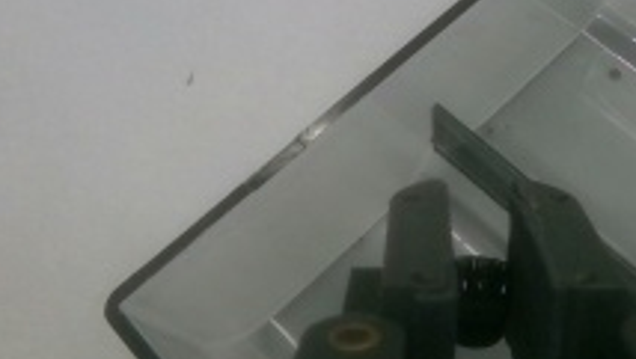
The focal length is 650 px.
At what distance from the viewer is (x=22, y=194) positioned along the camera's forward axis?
0.16 m

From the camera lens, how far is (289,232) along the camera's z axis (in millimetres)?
113

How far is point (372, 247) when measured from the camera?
13.5cm

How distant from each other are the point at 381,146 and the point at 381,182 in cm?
1.2

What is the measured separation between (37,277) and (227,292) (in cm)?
5.8

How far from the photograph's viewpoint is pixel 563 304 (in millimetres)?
69

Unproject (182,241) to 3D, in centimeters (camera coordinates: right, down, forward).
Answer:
(-1.8, 0.9, 9.3)

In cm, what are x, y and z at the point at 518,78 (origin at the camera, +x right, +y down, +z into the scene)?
(4.4, -2.2, 13.7)

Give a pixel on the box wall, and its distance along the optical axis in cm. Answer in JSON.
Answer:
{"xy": [387, 81], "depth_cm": 10.0}

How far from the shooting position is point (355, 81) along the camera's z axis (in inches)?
6.11

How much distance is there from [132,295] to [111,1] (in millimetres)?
110

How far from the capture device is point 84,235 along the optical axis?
0.15m

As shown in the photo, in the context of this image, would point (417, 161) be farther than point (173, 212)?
No

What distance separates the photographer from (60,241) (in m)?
0.15

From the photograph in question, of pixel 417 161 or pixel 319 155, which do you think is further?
pixel 417 161

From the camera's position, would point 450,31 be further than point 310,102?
No

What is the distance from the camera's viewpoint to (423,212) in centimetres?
9.0
